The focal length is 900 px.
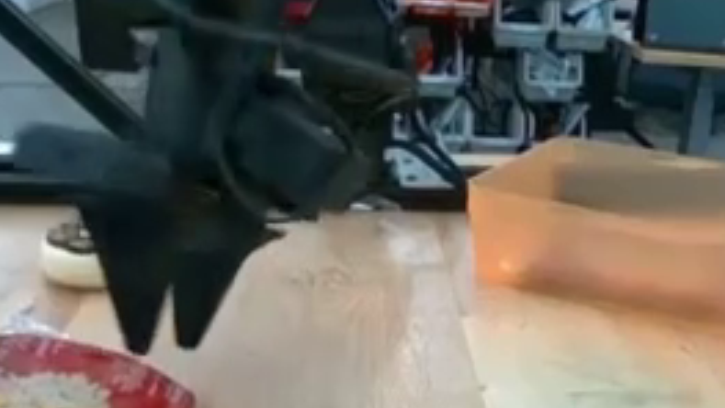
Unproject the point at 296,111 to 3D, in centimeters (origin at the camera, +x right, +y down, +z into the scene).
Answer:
(-2.9, -4.2, 43.8)

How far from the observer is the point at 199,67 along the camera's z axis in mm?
424

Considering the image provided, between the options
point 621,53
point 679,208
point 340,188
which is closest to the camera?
point 340,188

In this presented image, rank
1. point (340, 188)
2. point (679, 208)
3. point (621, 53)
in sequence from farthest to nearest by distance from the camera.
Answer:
point (621, 53), point (679, 208), point (340, 188)

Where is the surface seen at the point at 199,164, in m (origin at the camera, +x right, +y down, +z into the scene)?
(-0.072, -0.017, 0.429)

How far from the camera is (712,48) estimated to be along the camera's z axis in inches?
90.45

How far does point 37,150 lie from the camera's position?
1.274 feet

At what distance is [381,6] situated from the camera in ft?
2.26

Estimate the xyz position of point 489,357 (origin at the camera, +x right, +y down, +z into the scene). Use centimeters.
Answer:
(7.7, 9.1, 52.2)

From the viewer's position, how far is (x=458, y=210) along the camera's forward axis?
2.560 ft

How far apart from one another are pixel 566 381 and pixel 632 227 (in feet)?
0.39

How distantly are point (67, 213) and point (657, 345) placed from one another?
19.06 inches

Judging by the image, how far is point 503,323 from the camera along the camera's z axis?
564 millimetres

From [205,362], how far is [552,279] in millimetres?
233

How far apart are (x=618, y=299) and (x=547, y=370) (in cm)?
9.9

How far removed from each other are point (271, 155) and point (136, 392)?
0.13 m

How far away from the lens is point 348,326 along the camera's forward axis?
1.839ft

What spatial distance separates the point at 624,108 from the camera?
2778mm

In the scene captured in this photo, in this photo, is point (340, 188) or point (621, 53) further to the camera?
point (621, 53)

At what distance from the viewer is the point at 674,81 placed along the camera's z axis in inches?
109.15

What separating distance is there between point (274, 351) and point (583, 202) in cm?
34.0
